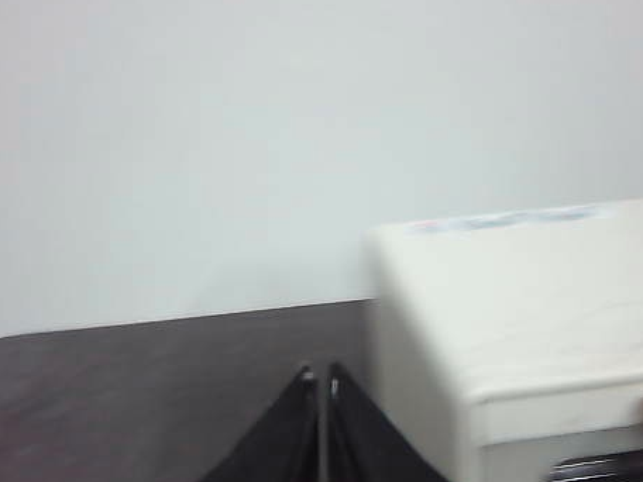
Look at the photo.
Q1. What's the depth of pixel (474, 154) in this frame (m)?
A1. approximately 0.733 m

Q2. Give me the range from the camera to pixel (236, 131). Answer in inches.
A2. approximately 27.1 in

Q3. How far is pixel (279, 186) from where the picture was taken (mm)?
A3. approximately 719 mm

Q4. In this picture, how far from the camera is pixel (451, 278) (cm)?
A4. approximately 37.9 cm

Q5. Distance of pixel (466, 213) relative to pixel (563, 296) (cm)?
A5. approximately 41.5 cm

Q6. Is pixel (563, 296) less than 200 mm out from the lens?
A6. no

